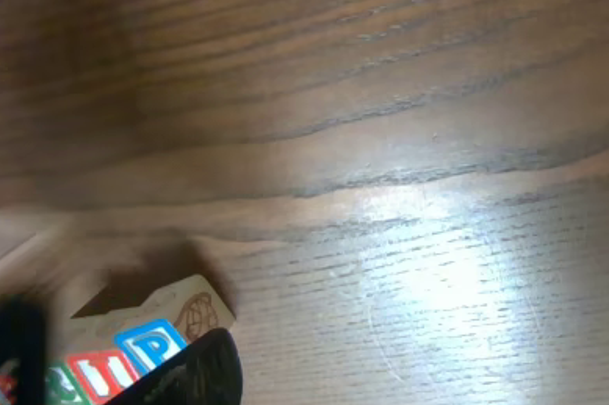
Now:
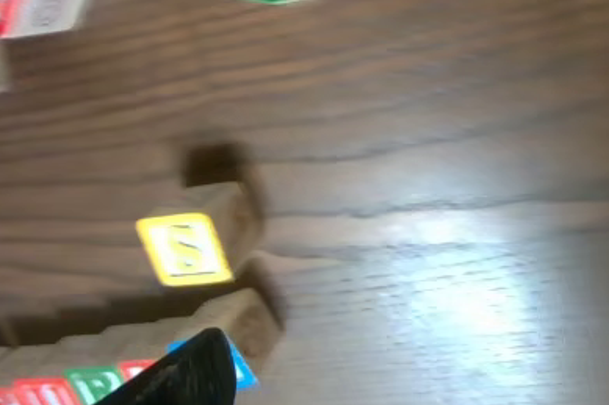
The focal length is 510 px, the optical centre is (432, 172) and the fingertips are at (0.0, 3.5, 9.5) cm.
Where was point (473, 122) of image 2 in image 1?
[409, 95]
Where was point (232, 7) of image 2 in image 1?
out of view
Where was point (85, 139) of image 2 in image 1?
[15, 131]
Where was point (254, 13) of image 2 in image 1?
out of view
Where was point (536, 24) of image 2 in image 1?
out of view
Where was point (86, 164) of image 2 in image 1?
[21, 156]
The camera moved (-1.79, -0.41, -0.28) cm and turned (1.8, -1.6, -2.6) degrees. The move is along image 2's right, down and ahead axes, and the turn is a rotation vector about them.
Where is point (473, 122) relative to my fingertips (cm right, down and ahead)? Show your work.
Same point in image 1: (409, 95)
Lens distortion: small
Without the rotation = (409, 95) rotated by (-1.8, 1.6, 2.6) degrees = (426, 111)
Disparity in x = 426 - 473 = -47 px
Pixels from centre = 426 - 432 = -6 px
Depth = (focal length * move right - pixels from centre * move ahead) / disparity = (510 * (-1.79) - (-6) * (-0.28)) / (-47) = (-912.9 - 1.68) / (-47) = -914.58 / (-47) = 19.5 cm
Right of the camera = (x - centre x) * depth / focal length = (473 - 432) * 19.5 / 510 = 1.6 cm
Down from the camera = (y - centre y) * depth / focal length = (122 - 172) * 19.5 / 510 = -1.9 cm
From the fingertips = (right, down, depth) - fingertips = (1.6, -1.9, 19.5) - (0.0, 3.5, 9.5) = (1.6, -5.4, 10.0) cm
If I closed now, would that point be between the fingertips? no
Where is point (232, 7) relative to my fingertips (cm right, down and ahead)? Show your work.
Same point in image 1: out of view, so can't triangulate
Depth by eye ≈ 18.7 cm
Right of the camera = (x - centre x) * depth / focal length = (232 - 432) * 18.7 / 510 = -7.3 cm
Down from the camera = (y - centre y) * depth / focal length = (7 - 172) * 18.7 / 510 = -6.0 cm
From the fingertips = (right, down, depth) - fingertips = (-7.3, -6.0, 18.7) - (0.0, 3.5, 9.5) = (-7.3, -9.5, 9.2) cm
If I closed now, would that point be between the fingertips? no
